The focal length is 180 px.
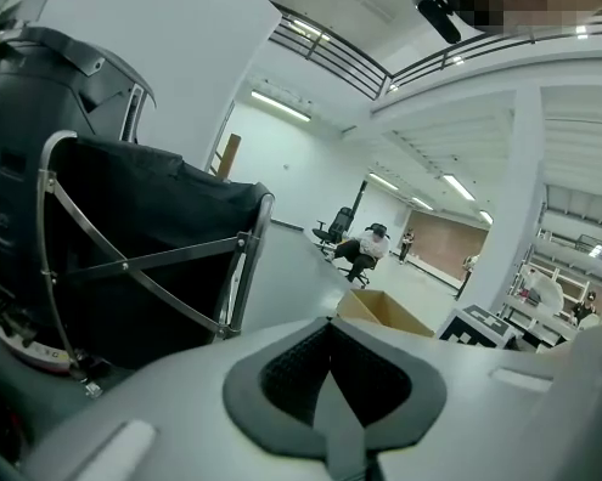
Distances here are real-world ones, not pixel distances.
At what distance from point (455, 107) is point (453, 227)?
4.380 meters

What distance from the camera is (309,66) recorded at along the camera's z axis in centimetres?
215.4

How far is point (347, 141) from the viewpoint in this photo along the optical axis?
3.812 meters

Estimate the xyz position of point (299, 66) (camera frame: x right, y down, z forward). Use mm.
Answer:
(-115, -2632, 2132)

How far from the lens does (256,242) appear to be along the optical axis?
344 millimetres

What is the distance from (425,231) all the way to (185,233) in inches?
242.55

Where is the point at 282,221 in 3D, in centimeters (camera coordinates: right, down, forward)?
(-41.2, -42.1, 412.4)

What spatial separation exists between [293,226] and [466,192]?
150.86 inches

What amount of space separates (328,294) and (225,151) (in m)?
2.215

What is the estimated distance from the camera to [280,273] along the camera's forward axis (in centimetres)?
188.4

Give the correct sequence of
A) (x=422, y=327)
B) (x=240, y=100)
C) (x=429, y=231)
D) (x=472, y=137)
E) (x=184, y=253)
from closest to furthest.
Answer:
(x=184, y=253)
(x=422, y=327)
(x=472, y=137)
(x=240, y=100)
(x=429, y=231)

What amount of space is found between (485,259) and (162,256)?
1.549 metres

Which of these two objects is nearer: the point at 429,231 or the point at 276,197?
the point at 276,197

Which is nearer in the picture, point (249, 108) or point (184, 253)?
point (184, 253)

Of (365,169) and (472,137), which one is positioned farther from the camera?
(365,169)

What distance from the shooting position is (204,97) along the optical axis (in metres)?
0.866

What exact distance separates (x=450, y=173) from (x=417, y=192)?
1.399 metres

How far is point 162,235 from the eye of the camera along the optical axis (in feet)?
1.047

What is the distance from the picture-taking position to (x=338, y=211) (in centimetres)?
437.3

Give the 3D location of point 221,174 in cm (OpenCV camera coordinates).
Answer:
(-109.2, -88.4, 236.6)

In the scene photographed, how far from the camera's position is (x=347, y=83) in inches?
92.34

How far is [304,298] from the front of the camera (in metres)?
1.592

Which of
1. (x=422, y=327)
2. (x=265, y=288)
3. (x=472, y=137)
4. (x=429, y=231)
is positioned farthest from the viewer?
(x=429, y=231)
